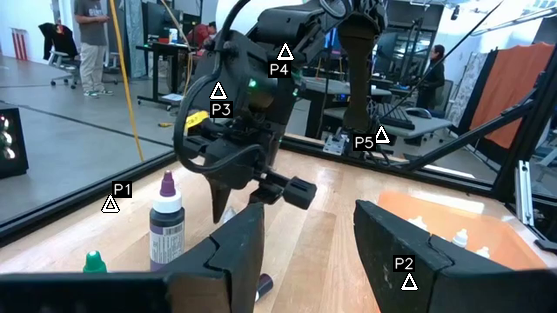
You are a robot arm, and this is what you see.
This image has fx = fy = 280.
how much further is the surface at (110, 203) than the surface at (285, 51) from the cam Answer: 4.7 in
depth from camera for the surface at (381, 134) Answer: 40.8 in
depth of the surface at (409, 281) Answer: 2.7 in
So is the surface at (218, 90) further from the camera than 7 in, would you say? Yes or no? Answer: yes
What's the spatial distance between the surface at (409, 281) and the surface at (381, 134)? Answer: 40.7 in
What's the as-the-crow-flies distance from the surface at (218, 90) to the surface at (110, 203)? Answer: 11.4 in
